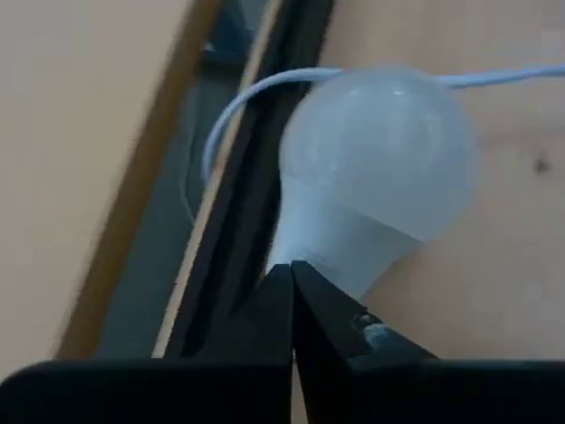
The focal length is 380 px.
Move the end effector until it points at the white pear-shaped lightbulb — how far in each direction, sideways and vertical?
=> right by 2cm, up by 4cm
